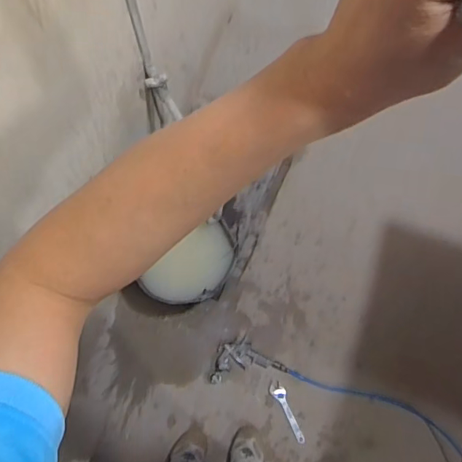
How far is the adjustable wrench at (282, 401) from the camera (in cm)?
149.2
